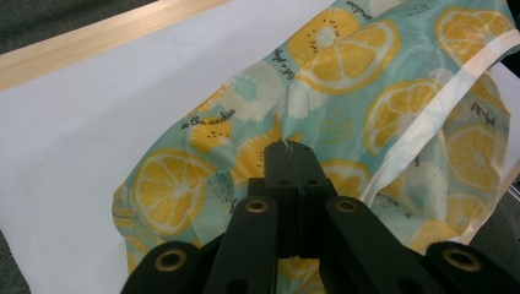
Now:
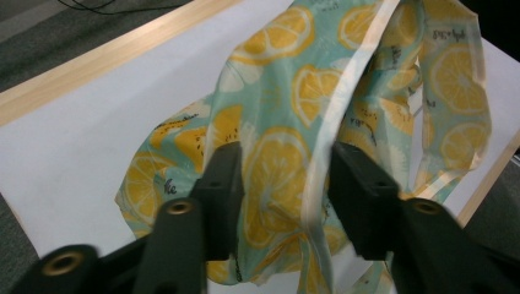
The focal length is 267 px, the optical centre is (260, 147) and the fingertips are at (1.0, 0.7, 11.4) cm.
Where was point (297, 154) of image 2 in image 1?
[356, 183]
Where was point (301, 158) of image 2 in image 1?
[358, 184]
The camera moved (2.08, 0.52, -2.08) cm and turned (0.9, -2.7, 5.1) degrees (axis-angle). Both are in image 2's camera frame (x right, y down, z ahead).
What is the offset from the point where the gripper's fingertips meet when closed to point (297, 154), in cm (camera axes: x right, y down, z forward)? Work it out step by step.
Match in image 1: (356, 183)
Lens distortion: small
Corrected for the turn = (356, 183) rotated by (-0.9, 2.7, -5.1) degrees = (374, 179)
Disparity in x = 374 − 297 = 77 px
Pixels from centre = 374 − 260 = 114 px
Depth = (focal length × move right − pixels from centre × move ahead) / disparity = (267 × 2.08 − 114 × (-2.08)) / 77 = (555.36 − (-237.12)) / 77 = 792.48 / 77 = 10.3 cm
Right of the camera = (x − centre x) × depth / focal length = (297 − 260) × 10.3 / 267 = 1.4 cm
Down from the camera = (y − centre y) × depth / focal length = (154 − 147) × 10.3 / 267 = 0.3 cm
Offset = (right, down, depth) − fingertips = (1.4, 0.3, 10.3) − (1.0, 0.7, 11.4) = (0.4, -0.4, -1.1) cm
Is that point where the fingertips would close? yes
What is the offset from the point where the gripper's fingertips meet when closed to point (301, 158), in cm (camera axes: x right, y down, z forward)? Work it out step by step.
Match in image 1: (358, 184)
Lens distortion: small
Corrected for the turn = (358, 184) rotated by (-0.9, 2.7, -5.1) degrees = (376, 179)
Disparity in x = 376 − 301 = 75 px
Pixels from centre = 376 − 260 = 116 px
Depth = (focal length × move right − pixels from centre × move ahead) / disparity = (267 × 2.08 − 116 × (-2.08)) / 75 = (555.36 − (-241.28)) / 75 = 796.64 / 75 = 10.6 cm
Right of the camera = (x − centre x) × depth / focal length = (301 − 260) × 10.6 / 267 = 1.6 cm
Down from the camera = (y − centre y) × depth / focal length = (158 − 147) × 10.6 / 267 = 0.4 cm
Offset = (right, down, depth) − fingertips = (1.6, 0.4, 10.6) − (1.0, 0.7, 11.4) = (0.6, -0.3, -0.8) cm
Is that point where the fingertips would close? yes
